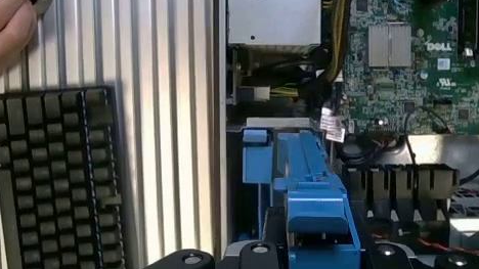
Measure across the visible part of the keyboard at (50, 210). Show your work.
Actual span ~ 12.0 cm
Edges: (2, 216), (121, 202)
Span in pixels = sqrt((121 - 2)**2 + (216 - 202)**2) = 120 px
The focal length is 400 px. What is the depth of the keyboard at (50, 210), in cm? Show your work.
Distance = focal length * actual span / span in pixels = 400 * 12.0 / 120 = 40.0 cm
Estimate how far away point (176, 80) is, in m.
0.44
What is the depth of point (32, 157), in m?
0.41
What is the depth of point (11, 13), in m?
0.38
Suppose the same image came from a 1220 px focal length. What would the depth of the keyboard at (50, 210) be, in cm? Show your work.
Distance = focal length * actual span / span in pixels = 1220 * 12.0 / 120 = 122.0 cm
